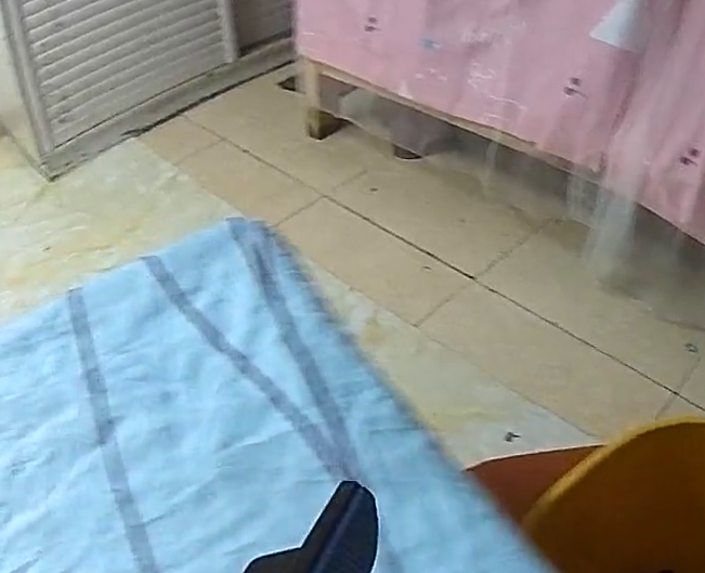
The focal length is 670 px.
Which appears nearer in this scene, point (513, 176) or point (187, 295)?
point (187, 295)

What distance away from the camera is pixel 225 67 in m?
2.24

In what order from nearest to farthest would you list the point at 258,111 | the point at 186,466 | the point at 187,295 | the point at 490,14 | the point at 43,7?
the point at 186,466 < the point at 187,295 < the point at 490,14 < the point at 43,7 < the point at 258,111

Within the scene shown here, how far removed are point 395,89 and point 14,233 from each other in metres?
1.17

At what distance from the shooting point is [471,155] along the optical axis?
5.275 ft

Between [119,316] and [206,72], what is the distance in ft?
6.79

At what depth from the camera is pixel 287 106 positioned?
83.51 inches

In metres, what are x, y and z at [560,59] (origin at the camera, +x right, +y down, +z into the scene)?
(0.387, -0.455, 1.213)

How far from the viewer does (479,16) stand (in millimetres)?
1323

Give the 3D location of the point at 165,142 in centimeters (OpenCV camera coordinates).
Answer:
(-61.7, -45.0, 204.4)

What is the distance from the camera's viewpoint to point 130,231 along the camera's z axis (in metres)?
1.71

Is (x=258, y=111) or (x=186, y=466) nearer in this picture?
(x=186, y=466)

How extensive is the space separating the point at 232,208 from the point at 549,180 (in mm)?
811

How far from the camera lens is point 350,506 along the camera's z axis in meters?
0.11

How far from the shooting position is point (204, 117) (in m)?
2.13

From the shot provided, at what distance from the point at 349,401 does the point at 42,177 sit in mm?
2061

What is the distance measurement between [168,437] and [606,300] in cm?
123.1

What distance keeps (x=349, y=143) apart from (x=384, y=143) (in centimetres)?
10.8

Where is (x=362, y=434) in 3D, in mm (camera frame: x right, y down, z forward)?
(3, 56, 250)

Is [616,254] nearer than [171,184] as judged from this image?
Yes

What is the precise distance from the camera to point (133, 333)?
0.31m

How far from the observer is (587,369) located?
47.38 inches

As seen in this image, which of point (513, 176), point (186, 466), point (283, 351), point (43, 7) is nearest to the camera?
point (186, 466)
